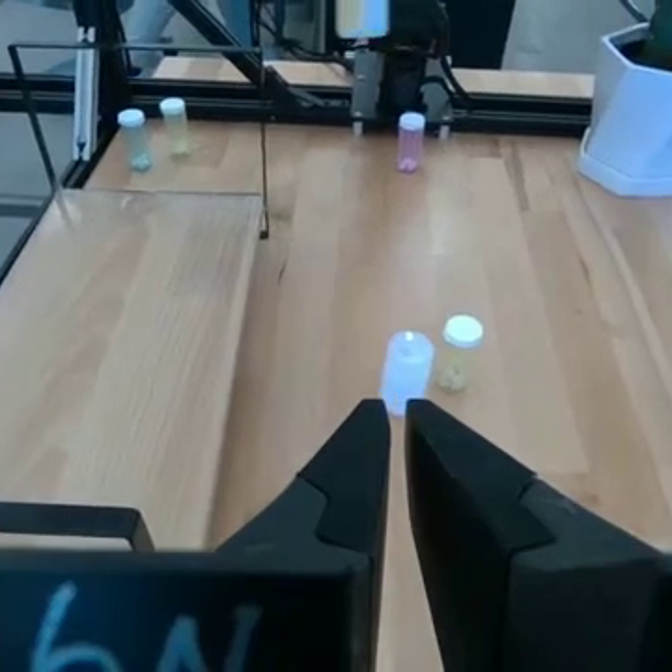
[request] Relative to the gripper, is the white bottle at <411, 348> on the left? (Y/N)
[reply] N
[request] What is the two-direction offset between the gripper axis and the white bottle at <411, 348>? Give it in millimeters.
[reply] right: 45mm, then down: 102mm
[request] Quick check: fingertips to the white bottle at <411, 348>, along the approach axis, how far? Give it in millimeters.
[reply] 293mm
